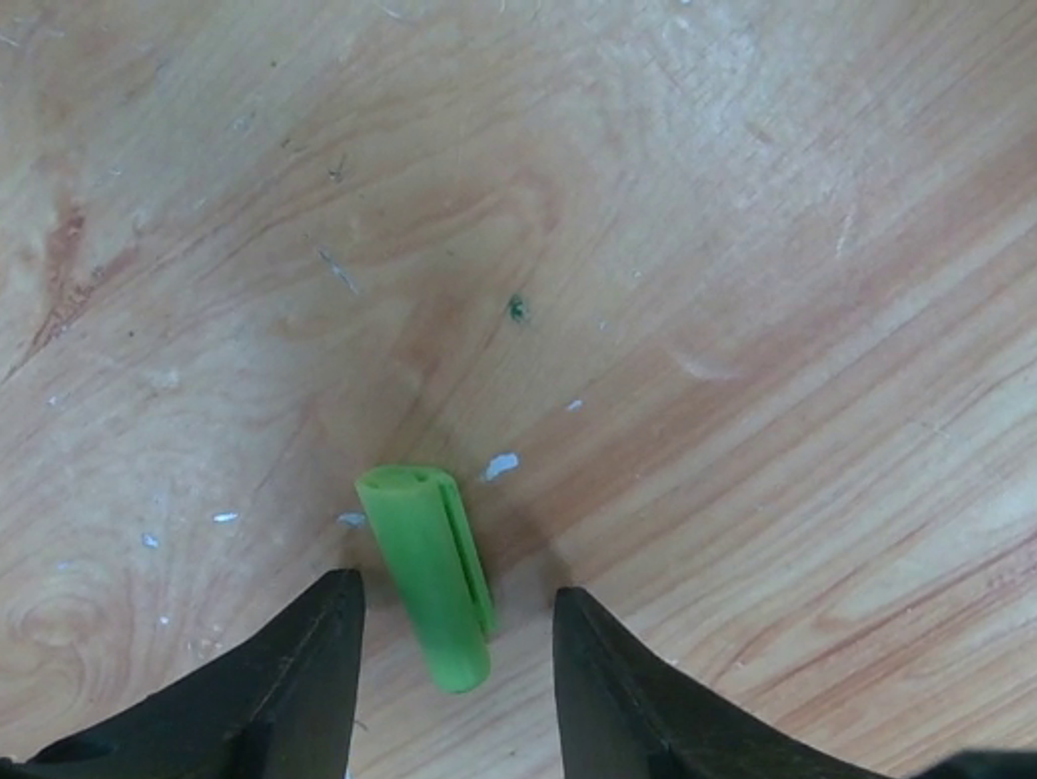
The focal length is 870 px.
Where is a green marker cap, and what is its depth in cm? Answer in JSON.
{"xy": [429, 577], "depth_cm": 13.9}
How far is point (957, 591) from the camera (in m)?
0.151
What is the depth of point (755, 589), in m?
0.151
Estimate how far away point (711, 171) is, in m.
0.119
